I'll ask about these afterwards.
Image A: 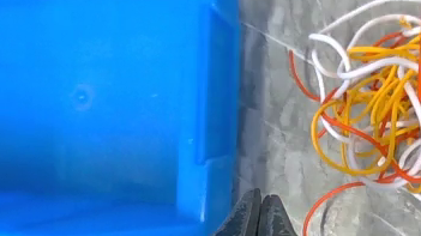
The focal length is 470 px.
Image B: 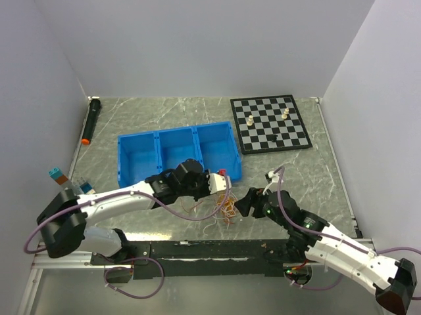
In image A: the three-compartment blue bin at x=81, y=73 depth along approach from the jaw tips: 0.143 meters
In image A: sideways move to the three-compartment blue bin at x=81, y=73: left by 0.124 meters
